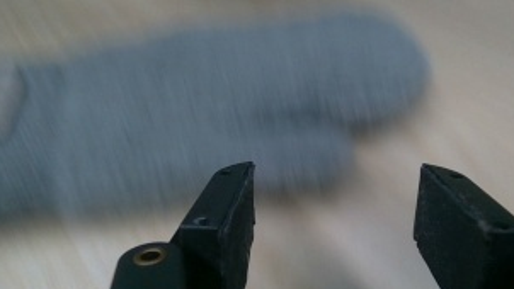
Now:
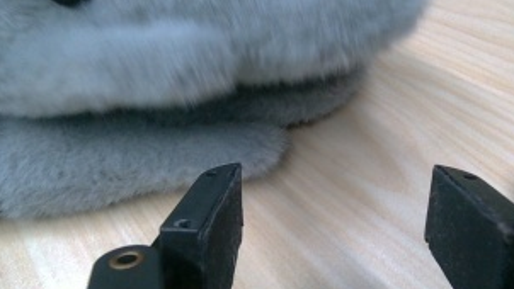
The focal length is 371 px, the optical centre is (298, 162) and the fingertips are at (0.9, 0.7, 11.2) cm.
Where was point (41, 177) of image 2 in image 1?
[101, 173]
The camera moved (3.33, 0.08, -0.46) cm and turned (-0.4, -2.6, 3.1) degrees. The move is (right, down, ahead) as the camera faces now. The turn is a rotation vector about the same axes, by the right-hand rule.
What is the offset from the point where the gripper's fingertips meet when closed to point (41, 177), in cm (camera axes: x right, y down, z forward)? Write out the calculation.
Same point in image 1: (101, 173)
Lens distortion: small
With the camera's turn undone = (101, 173) rotated by (0.4, 2.6, -3.1) degrees = (123, 180)
Parallax in x = 123 - 41 = 82 px
Pixels from centre = 123 - 298 = -175 px
Depth = (focal length · move right - pixels from centre · move ahead) / parallax = (371 · 3.33 - (-175) · (-0.46)) / 82 = (1235.43 - 80.5) / 82 = 1154.93 / 82 = 14.1 cm
Right of the camera = (x - centre x) · depth / focal length = (41 - 298) · 14.1 / 371 = -9.8 cm
Down from the camera = (y - centre y) · depth / focal length = (177 - 162) · 14.1 / 371 = 0.6 cm
Offset = (right, down, depth) - fingertips = (-9.8, 0.6, 14.1) - (0.9, 0.7, 11.2) = (-10.7, -0.1, 2.9) cm
Between the fingers? no
